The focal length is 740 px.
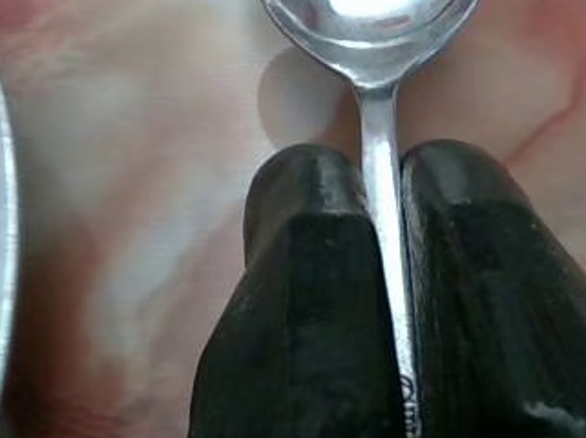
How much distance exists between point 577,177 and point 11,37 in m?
0.108

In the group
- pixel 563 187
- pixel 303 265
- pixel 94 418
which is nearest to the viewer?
pixel 303 265

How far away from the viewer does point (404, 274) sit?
0.091m

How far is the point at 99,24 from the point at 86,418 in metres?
0.078

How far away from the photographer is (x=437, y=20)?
0.124m

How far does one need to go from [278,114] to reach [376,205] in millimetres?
33

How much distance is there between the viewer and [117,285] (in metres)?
0.114

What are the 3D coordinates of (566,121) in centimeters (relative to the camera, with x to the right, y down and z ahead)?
(4.9, -1.8, 13.3)

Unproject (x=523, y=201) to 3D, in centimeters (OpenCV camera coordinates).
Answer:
(2.5, -0.2, 8.2)

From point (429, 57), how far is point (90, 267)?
0.215 feet

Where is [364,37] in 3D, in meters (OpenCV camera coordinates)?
(0.012, -0.031, 0.125)

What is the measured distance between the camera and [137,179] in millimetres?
124

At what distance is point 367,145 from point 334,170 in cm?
2.5

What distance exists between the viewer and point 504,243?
0.070m

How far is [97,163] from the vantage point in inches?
4.93

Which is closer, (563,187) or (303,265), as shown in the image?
(303,265)

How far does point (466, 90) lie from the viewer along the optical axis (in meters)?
0.133

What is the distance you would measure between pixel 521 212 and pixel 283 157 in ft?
0.115

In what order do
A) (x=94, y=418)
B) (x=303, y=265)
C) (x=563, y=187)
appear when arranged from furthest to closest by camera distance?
(x=563, y=187)
(x=94, y=418)
(x=303, y=265)

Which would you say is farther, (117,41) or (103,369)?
(117,41)

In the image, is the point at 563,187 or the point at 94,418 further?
the point at 563,187

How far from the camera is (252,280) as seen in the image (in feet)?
0.236

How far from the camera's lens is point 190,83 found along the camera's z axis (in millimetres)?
135
